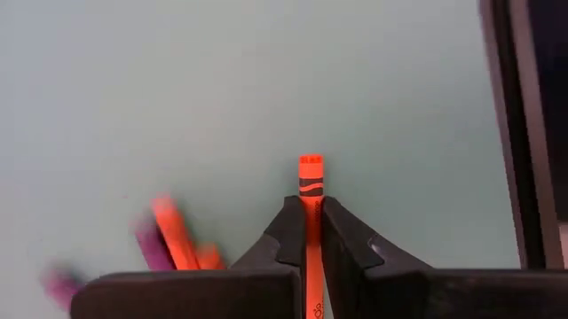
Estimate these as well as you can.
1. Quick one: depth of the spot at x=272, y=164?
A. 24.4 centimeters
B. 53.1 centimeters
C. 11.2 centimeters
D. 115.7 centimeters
C. 11.2 centimeters
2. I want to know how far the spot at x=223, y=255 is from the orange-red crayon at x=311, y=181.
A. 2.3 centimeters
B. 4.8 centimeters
B. 4.8 centimeters
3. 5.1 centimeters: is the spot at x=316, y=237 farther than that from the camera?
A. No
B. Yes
B. Yes
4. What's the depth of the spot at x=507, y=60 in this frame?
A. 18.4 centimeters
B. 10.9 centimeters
B. 10.9 centimeters
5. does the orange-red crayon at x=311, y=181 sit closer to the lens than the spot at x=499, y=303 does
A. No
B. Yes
A. No
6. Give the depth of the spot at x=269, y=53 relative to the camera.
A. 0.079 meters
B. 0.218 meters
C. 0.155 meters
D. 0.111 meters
D. 0.111 meters
